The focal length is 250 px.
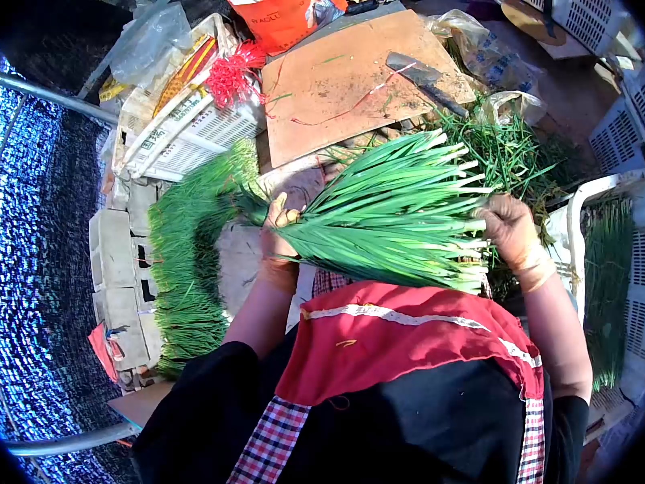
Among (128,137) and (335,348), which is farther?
(128,137)

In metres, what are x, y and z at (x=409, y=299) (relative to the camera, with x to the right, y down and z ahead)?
(0.077, 0.051, 0.206)

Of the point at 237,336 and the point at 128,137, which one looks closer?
the point at 237,336

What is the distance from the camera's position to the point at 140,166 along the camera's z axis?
760 millimetres

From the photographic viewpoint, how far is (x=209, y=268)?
99.7 cm

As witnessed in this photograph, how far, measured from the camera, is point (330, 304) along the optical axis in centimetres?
22.2

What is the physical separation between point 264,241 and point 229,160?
70.1 centimetres

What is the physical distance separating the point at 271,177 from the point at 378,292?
80.4 cm

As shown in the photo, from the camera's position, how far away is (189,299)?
1.000 m

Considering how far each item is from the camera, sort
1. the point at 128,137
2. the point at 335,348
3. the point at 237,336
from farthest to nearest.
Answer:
the point at 128,137
the point at 237,336
the point at 335,348

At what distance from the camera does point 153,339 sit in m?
0.969

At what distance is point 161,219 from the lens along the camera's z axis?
3.568 feet

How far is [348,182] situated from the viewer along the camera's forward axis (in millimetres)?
345

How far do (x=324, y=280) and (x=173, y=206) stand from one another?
101.2 centimetres

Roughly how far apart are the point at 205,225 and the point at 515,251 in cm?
105.3

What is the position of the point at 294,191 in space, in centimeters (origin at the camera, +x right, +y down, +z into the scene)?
(-10.3, -18.5, 89.2)

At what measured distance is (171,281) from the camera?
106.2 centimetres

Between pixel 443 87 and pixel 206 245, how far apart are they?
1.068m

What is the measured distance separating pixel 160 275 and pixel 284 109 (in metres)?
1.035

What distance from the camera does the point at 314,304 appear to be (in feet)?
0.760

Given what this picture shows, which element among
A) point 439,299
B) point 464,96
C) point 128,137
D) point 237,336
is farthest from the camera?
point 128,137

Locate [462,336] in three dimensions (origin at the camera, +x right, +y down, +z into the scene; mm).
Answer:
(97, 66, 143)
